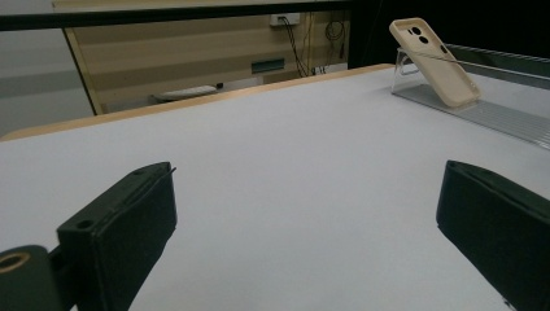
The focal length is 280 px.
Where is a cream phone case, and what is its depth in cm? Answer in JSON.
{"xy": [455, 87], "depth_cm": 42.1}
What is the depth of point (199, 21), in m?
1.329
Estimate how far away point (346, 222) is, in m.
0.219
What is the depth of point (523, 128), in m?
0.346
